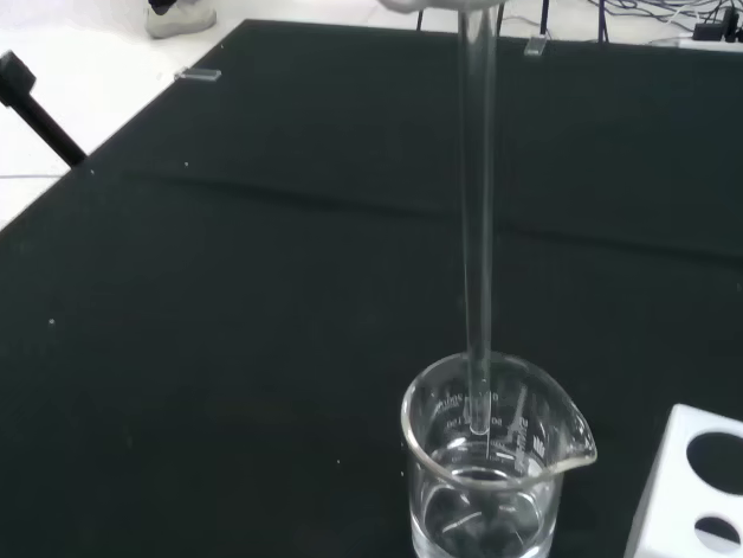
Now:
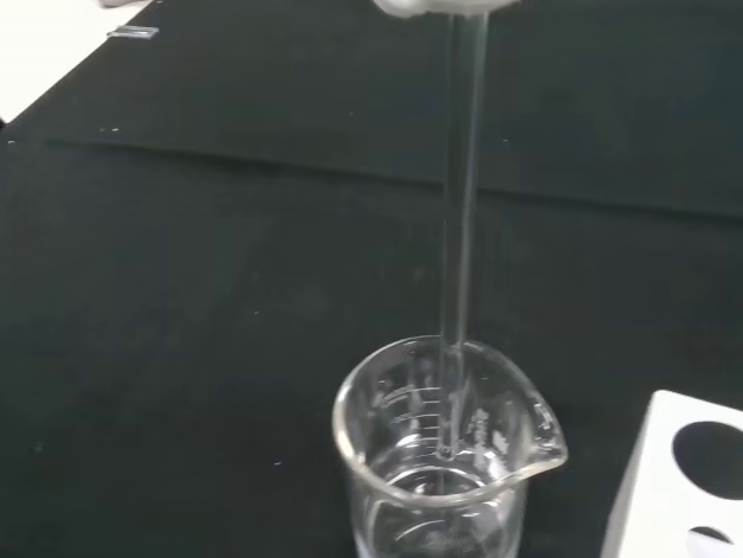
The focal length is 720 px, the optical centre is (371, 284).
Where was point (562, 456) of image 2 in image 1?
[593, 455]
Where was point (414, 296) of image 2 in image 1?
[458, 320]
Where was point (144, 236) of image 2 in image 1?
[215, 260]
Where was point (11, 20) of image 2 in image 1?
[61, 49]
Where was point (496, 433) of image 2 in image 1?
[535, 438]
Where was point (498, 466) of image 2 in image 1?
[536, 467]
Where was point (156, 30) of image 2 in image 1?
[219, 72]
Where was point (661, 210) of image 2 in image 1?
[684, 249]
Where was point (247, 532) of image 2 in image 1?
[313, 521]
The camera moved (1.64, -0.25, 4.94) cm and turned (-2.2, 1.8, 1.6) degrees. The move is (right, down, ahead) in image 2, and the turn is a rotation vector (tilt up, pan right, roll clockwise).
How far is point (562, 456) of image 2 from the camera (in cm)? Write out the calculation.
Match in image 1: (593, 455)
Lens distortion: small
Corrected for the turn = (593, 455) rotated by (2.2, -1.8, -1.6) degrees = (571, 419)
Shift in y = 419 − 456 = -37 px
Pixels from centre = 419 − 284 = 135 px
Depth = (focal length × move down − pixels from centre × move ahead) ÷ shift = (720 × (-0.25) − 135 × 4.94) ÷ (-37) = (-180 − 666.9) ÷ (-37) = -846.9 ÷ (-37) = 22.9 cm
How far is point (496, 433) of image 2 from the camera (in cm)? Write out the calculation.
Match in image 1: (535, 438)
Lens distortion: small
Corrected for the turn = (535, 438) rotated by (2.2, -1.8, -1.6) degrees = (514, 404)
Shift in y = 404 − 433 = -29 px
Pixels from centre = 404 − 284 = 120 px
Depth = (focal length × move down − pixels from centre × move ahead) ÷ shift = (720 × (-0.25) − 120 × 4.94) ÷ (-29) = (-180 − 592.8) ÷ (-29) = -772.8 ÷ (-29) = 26.6 cm
